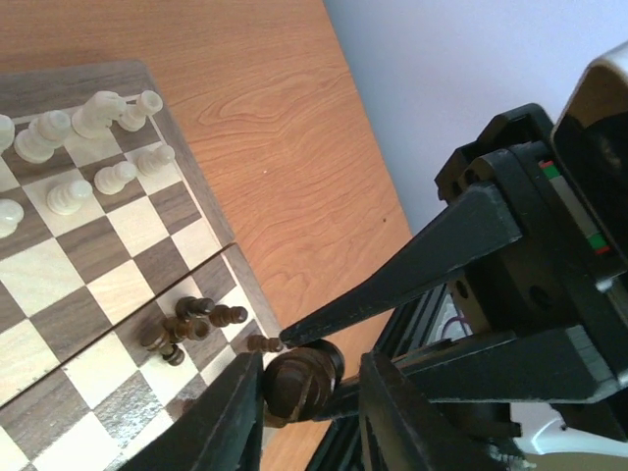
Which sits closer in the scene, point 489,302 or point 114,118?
point 489,302

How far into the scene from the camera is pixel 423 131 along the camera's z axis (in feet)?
2.055

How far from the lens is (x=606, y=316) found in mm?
97

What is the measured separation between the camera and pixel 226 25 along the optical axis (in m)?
0.372

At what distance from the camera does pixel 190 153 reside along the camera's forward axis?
0.924ft

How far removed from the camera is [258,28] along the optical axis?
1.352 ft

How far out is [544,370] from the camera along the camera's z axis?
3.80 inches

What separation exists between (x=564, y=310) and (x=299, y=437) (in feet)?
1.009

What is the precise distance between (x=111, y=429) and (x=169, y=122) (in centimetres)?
19.7

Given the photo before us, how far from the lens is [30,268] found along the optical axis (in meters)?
0.190

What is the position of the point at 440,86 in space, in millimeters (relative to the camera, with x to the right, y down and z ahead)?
(199, -231, 585)

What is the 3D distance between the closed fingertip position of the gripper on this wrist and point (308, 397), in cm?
0.8

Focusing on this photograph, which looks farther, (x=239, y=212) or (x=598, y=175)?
(x=239, y=212)

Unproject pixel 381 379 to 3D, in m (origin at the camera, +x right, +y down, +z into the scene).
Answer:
(0.014, 0.028, 0.074)

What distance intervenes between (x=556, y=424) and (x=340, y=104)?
43.5 cm

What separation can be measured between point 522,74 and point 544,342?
0.554 m

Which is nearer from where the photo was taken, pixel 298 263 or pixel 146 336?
pixel 146 336

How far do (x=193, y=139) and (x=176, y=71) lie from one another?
5.8cm

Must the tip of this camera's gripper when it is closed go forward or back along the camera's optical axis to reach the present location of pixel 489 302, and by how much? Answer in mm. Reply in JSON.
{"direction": "forward", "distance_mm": 47}

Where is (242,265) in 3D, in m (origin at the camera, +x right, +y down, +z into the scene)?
(-0.053, 0.022, 0.301)

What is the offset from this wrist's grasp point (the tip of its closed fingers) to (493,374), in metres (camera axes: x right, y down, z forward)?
(0.047, 0.002, 0.005)

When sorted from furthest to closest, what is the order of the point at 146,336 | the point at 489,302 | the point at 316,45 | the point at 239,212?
the point at 316,45 → the point at 239,212 → the point at 146,336 → the point at 489,302

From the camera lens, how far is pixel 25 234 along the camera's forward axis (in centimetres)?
19.1

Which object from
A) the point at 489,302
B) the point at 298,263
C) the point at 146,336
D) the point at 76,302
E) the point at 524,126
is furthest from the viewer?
the point at 298,263

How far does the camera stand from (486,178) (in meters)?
0.115

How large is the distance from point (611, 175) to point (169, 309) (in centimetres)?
23.4

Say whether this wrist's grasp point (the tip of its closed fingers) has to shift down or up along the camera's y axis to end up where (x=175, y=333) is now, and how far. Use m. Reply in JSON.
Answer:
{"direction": "down", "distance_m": 0.024}
